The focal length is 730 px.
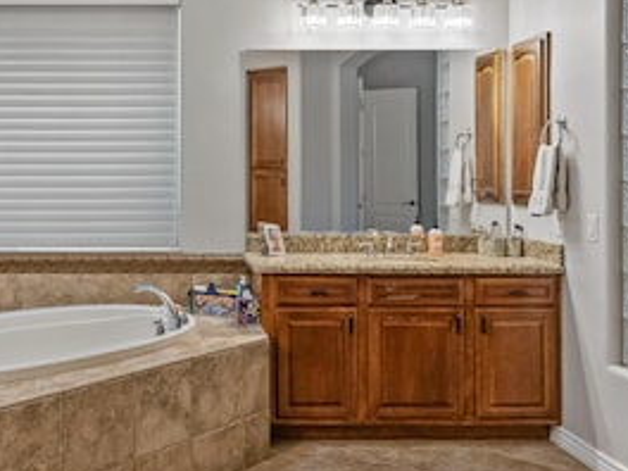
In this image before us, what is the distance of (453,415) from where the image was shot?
3.84 m

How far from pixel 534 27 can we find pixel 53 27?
256cm

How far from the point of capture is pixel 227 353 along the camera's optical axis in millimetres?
3171

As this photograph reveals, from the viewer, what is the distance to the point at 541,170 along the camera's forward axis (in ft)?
12.2

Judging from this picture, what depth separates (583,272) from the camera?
3672 millimetres

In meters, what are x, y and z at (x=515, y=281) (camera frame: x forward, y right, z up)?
(3.87, 0.95, -0.23)

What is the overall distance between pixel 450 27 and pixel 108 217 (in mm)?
2199

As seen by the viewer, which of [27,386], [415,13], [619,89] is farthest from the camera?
[415,13]

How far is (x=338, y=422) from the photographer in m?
3.71

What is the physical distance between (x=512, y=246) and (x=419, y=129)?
806 mm

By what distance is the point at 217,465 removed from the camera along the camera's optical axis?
10.3 feet

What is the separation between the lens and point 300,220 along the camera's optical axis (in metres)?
4.17

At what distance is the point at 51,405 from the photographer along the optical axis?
2358mm

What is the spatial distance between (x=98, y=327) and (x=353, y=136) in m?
1.76

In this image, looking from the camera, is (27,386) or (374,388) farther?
(374,388)

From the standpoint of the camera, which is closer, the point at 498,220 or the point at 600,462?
the point at 600,462

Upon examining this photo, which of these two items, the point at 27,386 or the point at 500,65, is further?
the point at 500,65

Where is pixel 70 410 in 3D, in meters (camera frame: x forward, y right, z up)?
(2.43, -0.85, -0.61)

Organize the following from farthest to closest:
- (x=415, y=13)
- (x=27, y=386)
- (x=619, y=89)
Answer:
(x=415, y=13) > (x=619, y=89) > (x=27, y=386)

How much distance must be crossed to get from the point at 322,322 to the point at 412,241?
0.88 m

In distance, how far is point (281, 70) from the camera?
4.12 metres

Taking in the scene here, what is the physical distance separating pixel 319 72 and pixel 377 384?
68.1 inches

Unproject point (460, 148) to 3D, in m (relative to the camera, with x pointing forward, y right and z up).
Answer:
(4.35, 0.79, 0.49)
